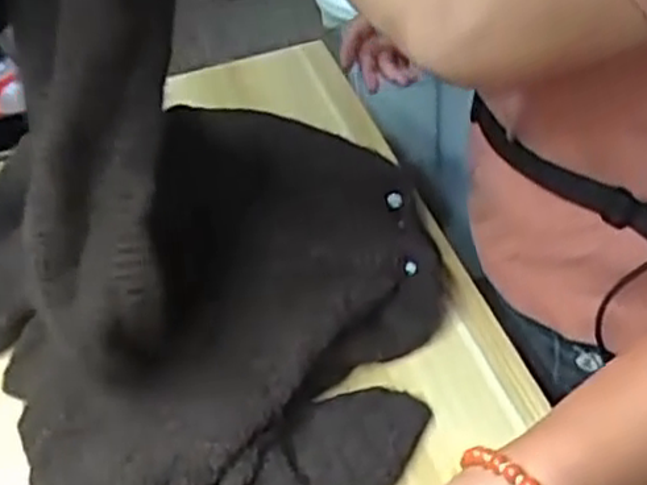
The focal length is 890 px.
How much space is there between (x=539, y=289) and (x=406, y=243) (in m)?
0.130

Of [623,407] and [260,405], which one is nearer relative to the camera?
[623,407]

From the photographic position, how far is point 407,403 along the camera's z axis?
28.00 inches

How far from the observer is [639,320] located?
0.678m

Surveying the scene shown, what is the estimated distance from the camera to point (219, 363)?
69.3cm

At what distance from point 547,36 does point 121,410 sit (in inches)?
16.65

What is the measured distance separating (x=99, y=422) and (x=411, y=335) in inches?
10.11

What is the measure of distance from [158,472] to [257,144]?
0.379 metres

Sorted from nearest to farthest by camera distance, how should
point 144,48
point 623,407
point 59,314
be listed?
point 623,407 < point 144,48 < point 59,314

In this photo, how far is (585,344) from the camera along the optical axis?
28.72 inches

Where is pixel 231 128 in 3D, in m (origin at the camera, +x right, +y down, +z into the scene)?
(-0.092, -0.115, 0.906)

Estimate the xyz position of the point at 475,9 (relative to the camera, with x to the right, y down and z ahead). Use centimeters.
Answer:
(7.1, -10.9, 41.4)

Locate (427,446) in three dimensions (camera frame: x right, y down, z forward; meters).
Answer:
(0.082, 0.159, 0.695)

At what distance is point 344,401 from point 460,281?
164mm

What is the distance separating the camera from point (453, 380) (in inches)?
30.27

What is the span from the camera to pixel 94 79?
1.839 ft

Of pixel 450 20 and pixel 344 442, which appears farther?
pixel 344 442

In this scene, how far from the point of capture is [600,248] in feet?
2.190

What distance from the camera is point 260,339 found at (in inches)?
27.76

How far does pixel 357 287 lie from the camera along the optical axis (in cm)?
73.8

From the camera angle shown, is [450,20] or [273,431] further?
[273,431]

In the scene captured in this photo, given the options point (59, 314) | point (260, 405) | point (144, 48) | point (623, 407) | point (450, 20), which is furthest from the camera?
point (260, 405)

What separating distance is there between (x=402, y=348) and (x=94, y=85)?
0.340 meters
